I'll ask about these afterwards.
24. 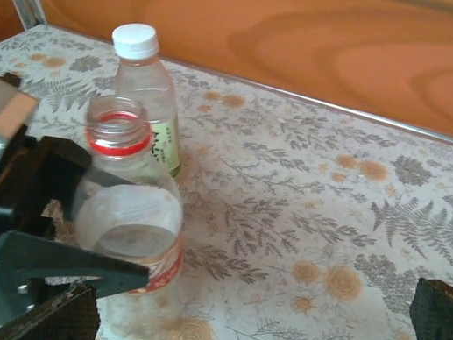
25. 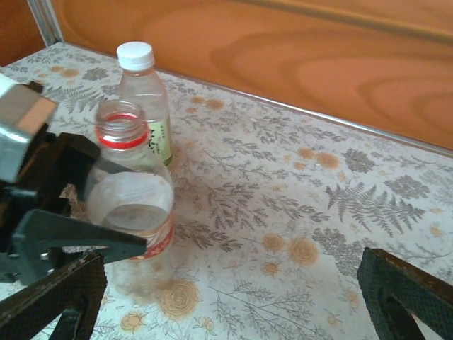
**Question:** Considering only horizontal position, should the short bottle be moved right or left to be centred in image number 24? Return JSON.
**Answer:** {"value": "right"}

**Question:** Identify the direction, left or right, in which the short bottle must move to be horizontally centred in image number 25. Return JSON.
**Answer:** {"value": "right"}

